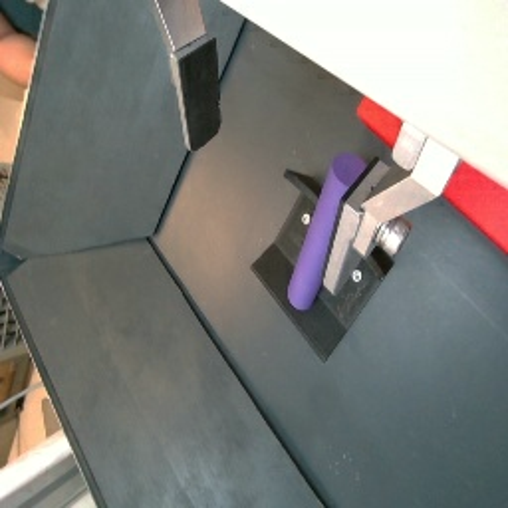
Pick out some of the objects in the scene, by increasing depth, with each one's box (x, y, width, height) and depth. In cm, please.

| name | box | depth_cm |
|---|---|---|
| purple cylinder | [288, 153, 77, 159] | 32.5 |
| black plastic holder | [252, 171, 141, 190] | 35.3 |

